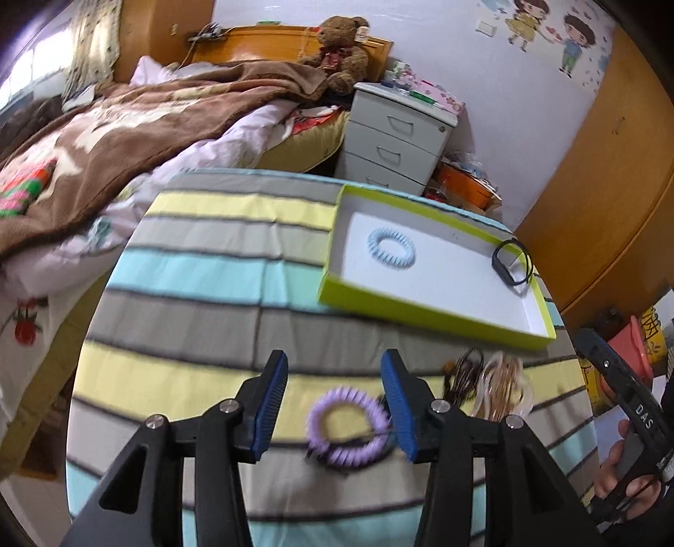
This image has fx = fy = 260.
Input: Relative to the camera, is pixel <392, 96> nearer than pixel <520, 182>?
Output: yep
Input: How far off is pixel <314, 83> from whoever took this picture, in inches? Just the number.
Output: 32
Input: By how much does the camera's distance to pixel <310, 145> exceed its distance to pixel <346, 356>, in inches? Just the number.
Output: 24
